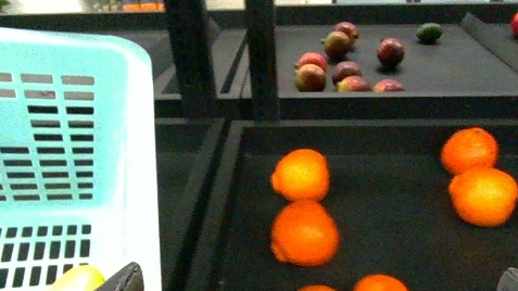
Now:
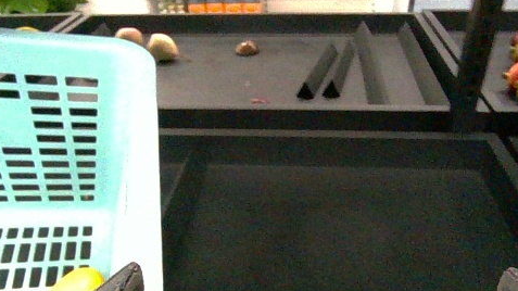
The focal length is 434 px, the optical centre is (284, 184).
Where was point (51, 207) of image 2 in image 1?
[50, 206]
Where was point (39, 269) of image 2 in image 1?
[39, 268]
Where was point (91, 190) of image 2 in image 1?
[89, 188]
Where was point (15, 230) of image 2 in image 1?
[14, 229]
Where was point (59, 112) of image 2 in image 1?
[55, 110]
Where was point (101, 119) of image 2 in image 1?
[98, 117]
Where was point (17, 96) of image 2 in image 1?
[14, 95]
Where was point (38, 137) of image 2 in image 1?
[35, 136]
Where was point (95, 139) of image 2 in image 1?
[92, 137]
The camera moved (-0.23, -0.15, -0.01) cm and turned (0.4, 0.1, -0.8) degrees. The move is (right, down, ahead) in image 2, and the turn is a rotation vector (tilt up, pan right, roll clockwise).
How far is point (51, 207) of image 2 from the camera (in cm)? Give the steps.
Match in image 1: (50, 206)
Lens distortion: small
Corrected for the turn = (50, 206) rotated by (-0.4, -0.1, 0.8) degrees = (49, 206)
Disparity in x = 49 - 51 = -2 px, too small to triangulate
Estimated depth: about 43.8 cm
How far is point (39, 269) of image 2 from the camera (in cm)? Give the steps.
Match in image 1: (39, 268)
Lens distortion: small
Corrected for the turn = (39, 268) rotated by (-0.4, -0.1, 0.8) degrees = (36, 268)
Disparity in x = 36 - 39 = -3 px, too small to triangulate
Estimated depth: about 39.8 cm
